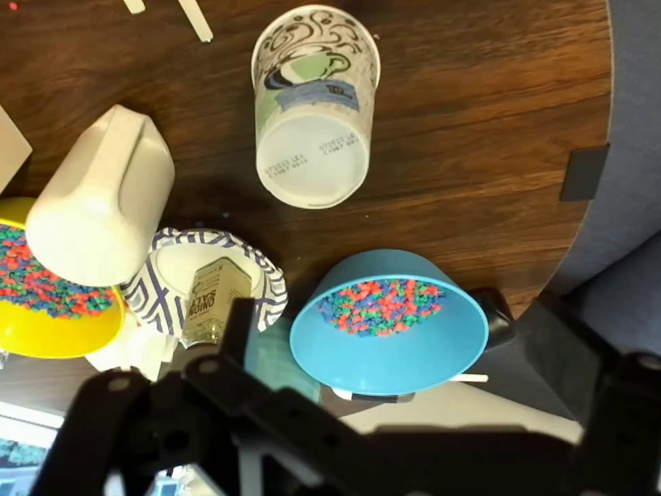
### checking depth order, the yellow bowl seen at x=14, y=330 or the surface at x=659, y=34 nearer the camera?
The yellow bowl seen at x=14, y=330

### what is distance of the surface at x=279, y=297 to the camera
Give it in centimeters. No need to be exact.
Roughly 46 centimeters

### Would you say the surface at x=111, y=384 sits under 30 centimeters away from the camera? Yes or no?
Yes

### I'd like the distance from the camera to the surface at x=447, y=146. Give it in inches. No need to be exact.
Roughly 15 inches

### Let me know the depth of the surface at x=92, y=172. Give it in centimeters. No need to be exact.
Roughly 31 centimeters

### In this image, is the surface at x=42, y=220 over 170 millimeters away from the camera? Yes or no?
Yes

